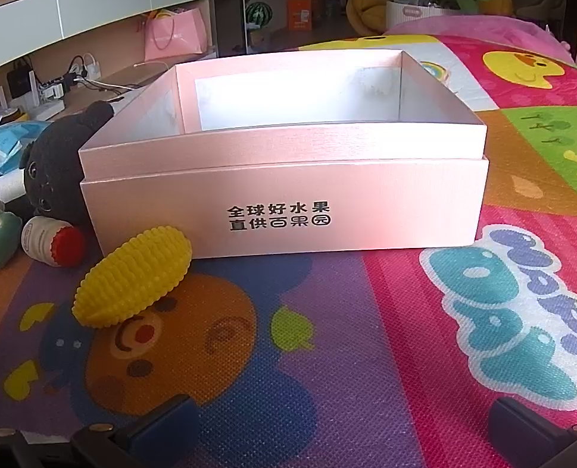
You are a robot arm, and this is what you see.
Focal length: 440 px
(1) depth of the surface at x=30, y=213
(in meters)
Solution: 0.271 meters
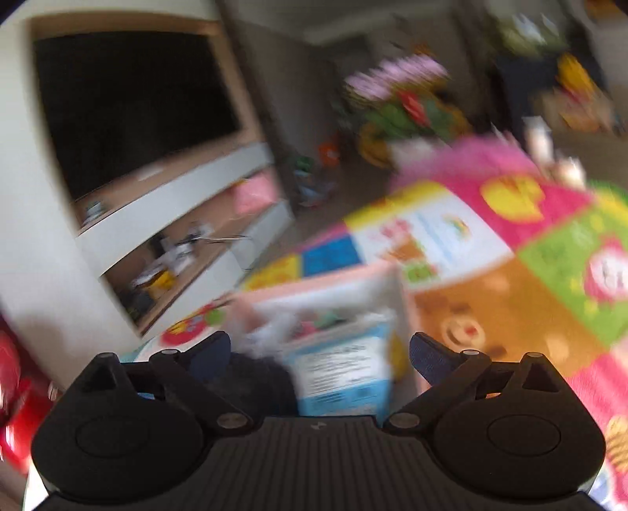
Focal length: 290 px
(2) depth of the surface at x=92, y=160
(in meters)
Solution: 1.017 meters
